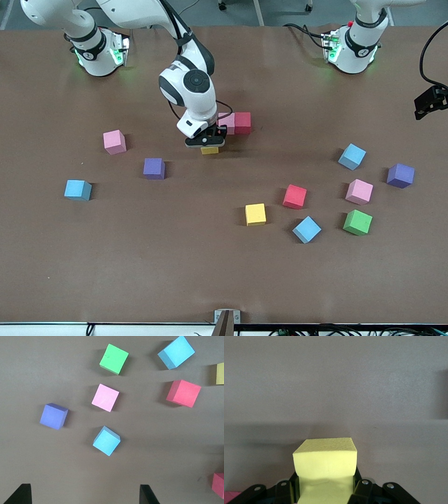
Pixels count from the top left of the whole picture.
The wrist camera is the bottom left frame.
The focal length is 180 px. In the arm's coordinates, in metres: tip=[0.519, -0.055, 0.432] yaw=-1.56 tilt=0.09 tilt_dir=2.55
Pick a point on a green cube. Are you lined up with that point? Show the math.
Green cube: pixel (113, 358)
Spot straight below the gripper: (100, 423)
Gap right in the picture ≈ 0.041 m
Gap up in the picture ≈ 0.189 m
Picture right, in the arm's axes = (cos(yaw), sin(yaw)) = (cos(-1.56), sin(-1.56)) = (0.011, -1.000)
Picture up, in the arm's axes = (-sin(yaw), cos(yaw)) = (1.000, 0.011)
Move = gap right × picture right + gap up × picture up = 0.041 × (0.011, -1.000) + 0.189 × (1.000, 0.011) = (0.189, -0.039) m
Goal = tip + move = (0.519, -0.055) + (0.189, -0.039) = (0.708, -0.094) m
Length of the move = √(0.189² + (-0.039)²) = 0.193 m
Lined up (within 0.02 m)? 0.193 ≥ 0.02, so no
